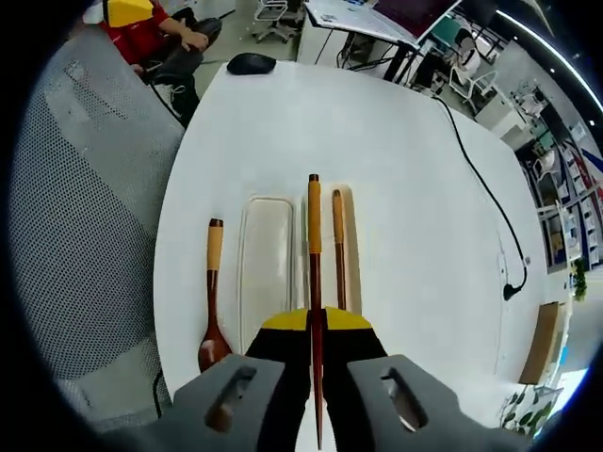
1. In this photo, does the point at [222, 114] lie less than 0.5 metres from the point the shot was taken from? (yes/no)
Yes.
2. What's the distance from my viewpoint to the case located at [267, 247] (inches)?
Estimated at 8 inches.
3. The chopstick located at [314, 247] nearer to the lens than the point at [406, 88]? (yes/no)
Yes.
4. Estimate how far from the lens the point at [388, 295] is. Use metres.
0.21 metres, roughly.
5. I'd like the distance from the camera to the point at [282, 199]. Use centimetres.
Somewhere near 23 centimetres.
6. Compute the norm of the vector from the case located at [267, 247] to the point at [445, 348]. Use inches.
roughly 11 inches
